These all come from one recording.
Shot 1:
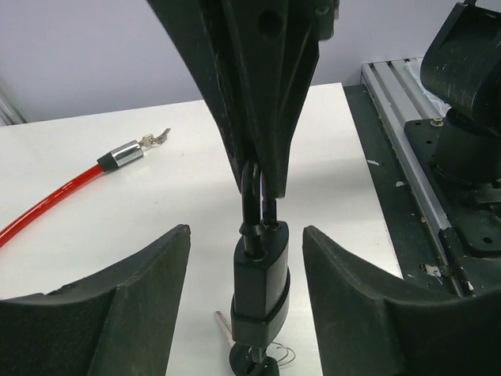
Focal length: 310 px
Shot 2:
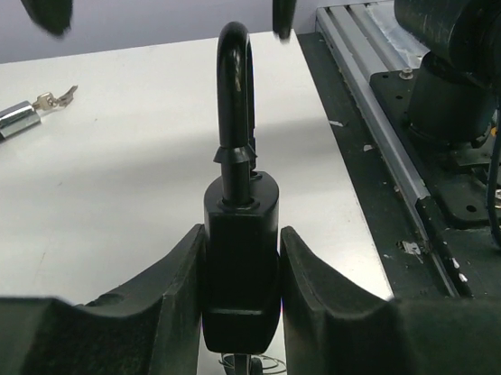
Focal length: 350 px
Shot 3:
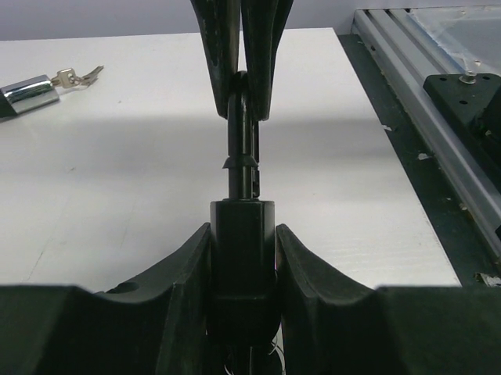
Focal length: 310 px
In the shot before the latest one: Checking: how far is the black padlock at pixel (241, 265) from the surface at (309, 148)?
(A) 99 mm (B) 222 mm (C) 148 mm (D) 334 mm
B

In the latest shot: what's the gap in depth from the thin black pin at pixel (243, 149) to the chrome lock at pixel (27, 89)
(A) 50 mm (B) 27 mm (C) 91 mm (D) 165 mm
D

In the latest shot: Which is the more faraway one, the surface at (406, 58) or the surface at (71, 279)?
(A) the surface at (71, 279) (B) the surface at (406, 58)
B

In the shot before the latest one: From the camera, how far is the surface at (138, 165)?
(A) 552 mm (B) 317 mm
B

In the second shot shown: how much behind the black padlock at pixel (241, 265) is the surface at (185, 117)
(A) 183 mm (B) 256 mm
B

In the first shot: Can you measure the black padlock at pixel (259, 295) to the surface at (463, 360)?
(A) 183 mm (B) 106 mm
B

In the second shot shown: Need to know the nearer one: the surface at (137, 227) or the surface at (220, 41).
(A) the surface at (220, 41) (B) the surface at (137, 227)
A

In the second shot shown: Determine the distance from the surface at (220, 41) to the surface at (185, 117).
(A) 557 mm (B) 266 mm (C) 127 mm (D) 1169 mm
B

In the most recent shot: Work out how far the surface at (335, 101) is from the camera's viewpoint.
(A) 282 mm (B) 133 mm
A

